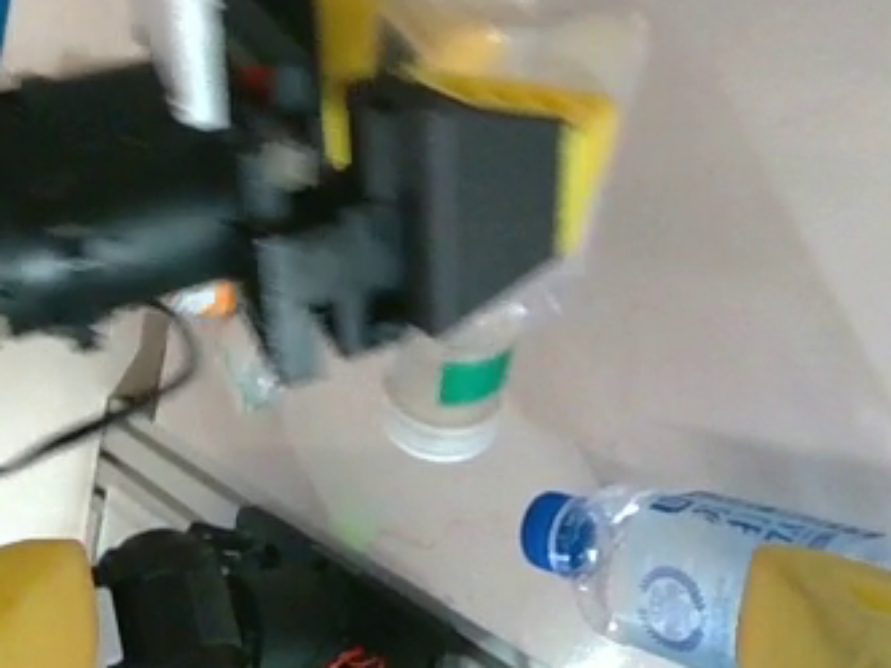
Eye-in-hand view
To crop away whatever lies beyond the bottle at pixel <656, 564>, on the side opposite the green label at pixel <470, 379>, which edge of the image would you trim, left or right?
right
To help a person at the camera spot the bottle at pixel <656, 564>, should I tell them it's right or left of the green label at pixel <470, 379>?
right
